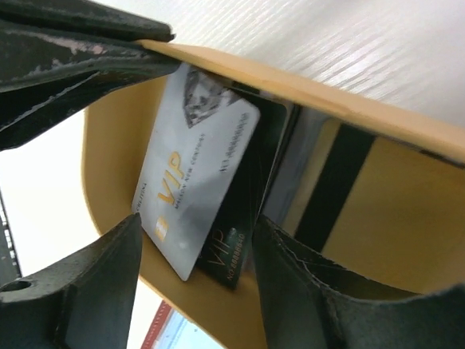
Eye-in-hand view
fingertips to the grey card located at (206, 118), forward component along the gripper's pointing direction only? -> about 1.0 in
